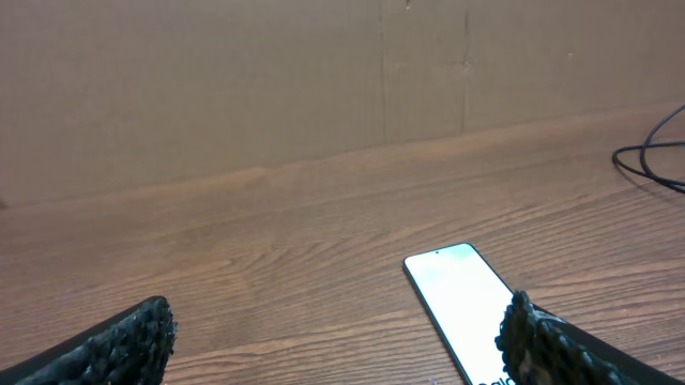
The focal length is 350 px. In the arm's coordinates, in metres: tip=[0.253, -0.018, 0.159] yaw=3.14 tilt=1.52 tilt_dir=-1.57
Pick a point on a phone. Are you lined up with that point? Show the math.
Phone: pixel (465, 293)
Spot straight below the gripper: below the image
Error right in the image ~ 0.093 m
Error up in the image ~ 0.157 m
Image right, in the arm's axes = (cos(yaw), sin(yaw)) = (cos(3.14), sin(3.14)) = (-1.000, 0.002)
Image up, in the arm's axes = (-sin(yaw), cos(yaw)) = (-0.002, -1.000)
Move = error right * image right + error up * image up = 0.093 * (-1.000, 0.002) + 0.157 * (-0.002, -1.000) = (-0.093, -0.157) m
Target = tip + move = (0.253, -0.018) + (-0.093, -0.157) = (0.160, -0.175) m
Length of the move = sqrt((-0.093)**2 + (-0.157)**2) = 0.182 m
Lined up (within 0.02 m)? 0.182 >= 0.02, so no
